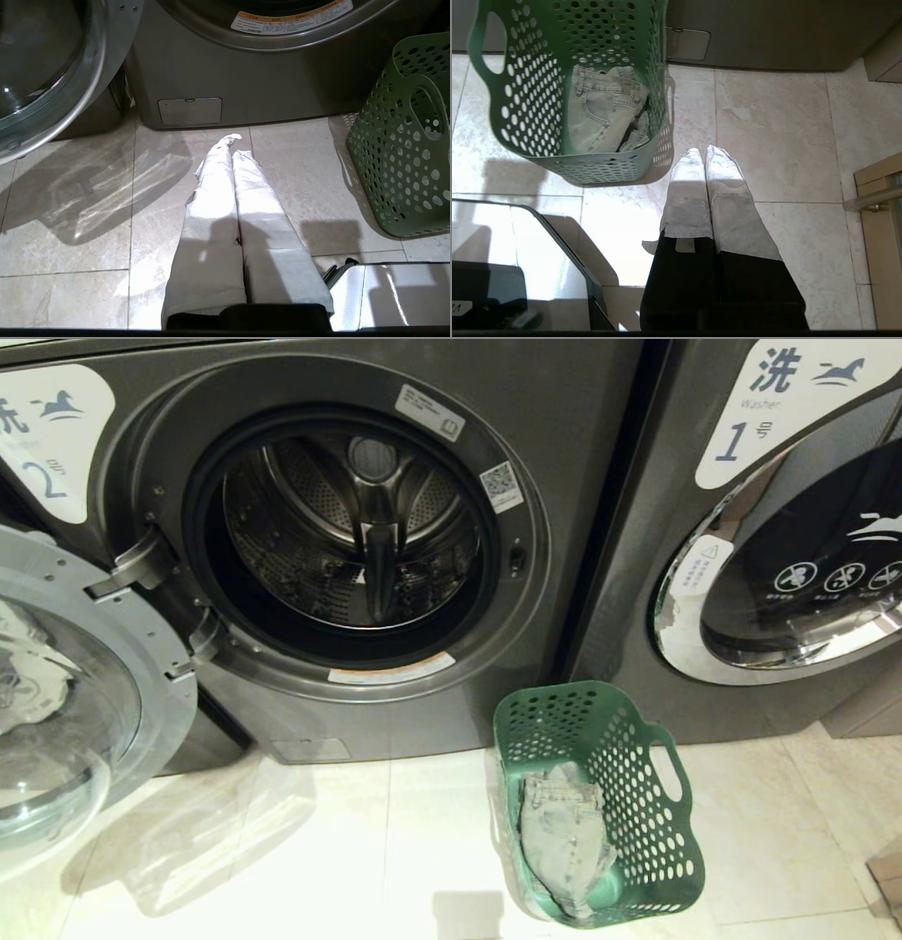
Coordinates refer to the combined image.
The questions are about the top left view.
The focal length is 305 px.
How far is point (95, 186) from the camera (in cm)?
82.6
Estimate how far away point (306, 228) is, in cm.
77.4
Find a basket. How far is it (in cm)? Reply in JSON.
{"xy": [432, 154], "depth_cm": 52.9}
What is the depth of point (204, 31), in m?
0.598
